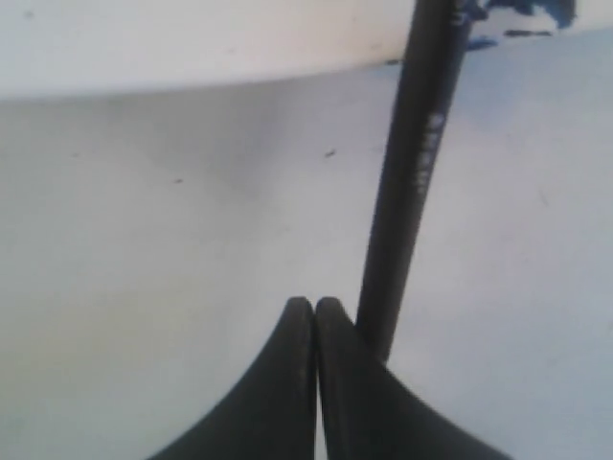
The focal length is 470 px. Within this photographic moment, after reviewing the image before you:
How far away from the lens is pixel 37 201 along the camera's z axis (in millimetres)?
111

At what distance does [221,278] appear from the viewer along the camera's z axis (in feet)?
0.45

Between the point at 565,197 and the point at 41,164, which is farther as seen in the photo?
the point at 565,197

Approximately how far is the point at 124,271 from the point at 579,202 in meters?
0.15

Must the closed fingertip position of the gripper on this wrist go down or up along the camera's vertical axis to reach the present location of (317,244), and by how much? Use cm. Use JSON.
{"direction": "up", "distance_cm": 2.3}

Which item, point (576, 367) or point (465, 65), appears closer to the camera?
point (465, 65)

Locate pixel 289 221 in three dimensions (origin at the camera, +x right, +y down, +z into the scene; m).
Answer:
(-0.005, 0.004, 0.135)

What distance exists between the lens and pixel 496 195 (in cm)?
15.5

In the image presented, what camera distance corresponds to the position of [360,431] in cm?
6.4

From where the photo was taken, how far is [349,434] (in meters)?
0.06

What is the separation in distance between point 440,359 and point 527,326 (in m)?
0.04

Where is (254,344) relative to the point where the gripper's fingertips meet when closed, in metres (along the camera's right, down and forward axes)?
(-0.018, 0.010, 0.034)

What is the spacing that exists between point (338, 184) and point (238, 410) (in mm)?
75

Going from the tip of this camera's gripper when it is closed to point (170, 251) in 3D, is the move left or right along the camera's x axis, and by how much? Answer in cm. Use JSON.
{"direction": "left", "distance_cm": 3.8}

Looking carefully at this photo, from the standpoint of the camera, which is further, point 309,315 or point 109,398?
point 109,398

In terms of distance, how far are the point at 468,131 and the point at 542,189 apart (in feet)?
0.14

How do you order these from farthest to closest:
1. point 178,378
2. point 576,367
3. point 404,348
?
point 576,367 > point 404,348 > point 178,378

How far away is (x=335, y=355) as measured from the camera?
3.48 inches

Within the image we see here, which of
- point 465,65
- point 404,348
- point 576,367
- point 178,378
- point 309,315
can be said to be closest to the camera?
point 309,315

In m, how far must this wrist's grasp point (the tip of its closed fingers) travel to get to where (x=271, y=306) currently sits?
0.03

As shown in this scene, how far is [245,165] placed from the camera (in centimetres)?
12.2

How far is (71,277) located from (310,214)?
0.07 m

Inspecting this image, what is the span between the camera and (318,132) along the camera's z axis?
124 millimetres

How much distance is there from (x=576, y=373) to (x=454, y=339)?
0.09m

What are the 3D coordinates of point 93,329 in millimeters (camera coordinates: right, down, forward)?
(-59, 33, 132)

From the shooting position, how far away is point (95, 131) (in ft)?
0.35

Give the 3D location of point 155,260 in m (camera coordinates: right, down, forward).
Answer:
(-0.041, 0.014, 0.128)
